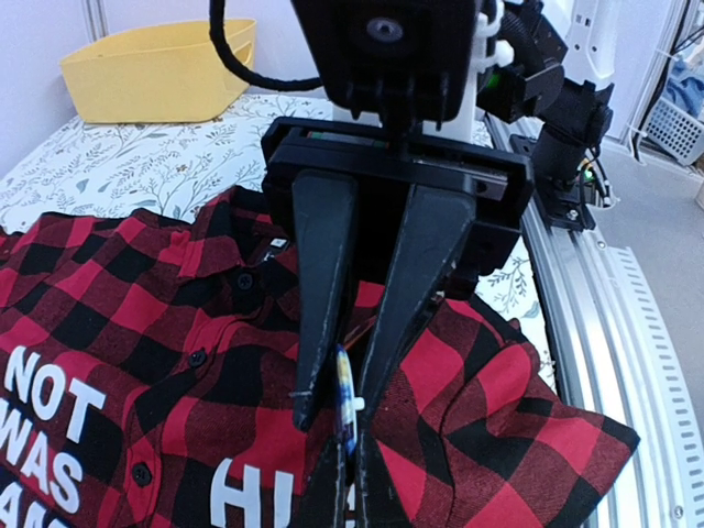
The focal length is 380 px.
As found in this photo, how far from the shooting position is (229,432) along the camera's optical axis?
6.51 inches

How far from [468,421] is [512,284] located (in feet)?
0.557

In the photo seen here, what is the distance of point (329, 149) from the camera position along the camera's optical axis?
123 millimetres

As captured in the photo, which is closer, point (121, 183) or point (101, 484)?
point (101, 484)

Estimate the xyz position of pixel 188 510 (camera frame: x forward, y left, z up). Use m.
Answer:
(0.142, 0.078, -0.122)

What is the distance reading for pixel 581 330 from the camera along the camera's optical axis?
0.886 ft

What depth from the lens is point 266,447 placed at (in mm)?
158

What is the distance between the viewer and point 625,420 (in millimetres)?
211

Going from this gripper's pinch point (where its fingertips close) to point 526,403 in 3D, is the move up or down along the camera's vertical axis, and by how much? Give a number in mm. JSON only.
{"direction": "down", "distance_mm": 31}

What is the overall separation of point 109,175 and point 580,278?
1.744 feet

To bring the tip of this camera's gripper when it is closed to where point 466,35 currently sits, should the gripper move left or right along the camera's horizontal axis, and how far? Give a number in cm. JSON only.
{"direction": "right", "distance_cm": 2.3}

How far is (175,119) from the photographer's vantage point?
0.468 metres

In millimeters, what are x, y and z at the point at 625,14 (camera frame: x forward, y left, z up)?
(402, -448, 395)

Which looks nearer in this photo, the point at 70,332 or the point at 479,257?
the point at 479,257

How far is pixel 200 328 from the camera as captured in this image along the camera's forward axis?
0.242 m

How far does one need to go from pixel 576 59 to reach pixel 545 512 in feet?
1.245

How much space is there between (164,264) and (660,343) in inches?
17.65

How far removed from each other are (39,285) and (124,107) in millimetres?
321

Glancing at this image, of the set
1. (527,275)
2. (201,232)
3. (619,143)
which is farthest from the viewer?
(619,143)

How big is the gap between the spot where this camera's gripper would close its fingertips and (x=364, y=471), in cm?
2.2

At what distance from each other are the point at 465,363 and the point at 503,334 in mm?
44

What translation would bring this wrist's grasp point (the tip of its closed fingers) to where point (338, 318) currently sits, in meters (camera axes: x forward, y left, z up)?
(0.015, 0.003, 0.034)

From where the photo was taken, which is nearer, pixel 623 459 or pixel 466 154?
pixel 466 154

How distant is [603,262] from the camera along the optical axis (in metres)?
0.329

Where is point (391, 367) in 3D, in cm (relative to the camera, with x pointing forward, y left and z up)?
(10.0, -1.2, -3.0)

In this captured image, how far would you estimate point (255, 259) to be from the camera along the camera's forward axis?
283 mm

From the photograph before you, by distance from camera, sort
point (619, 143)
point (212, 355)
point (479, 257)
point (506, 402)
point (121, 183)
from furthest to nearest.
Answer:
point (619, 143)
point (121, 183)
point (212, 355)
point (506, 402)
point (479, 257)
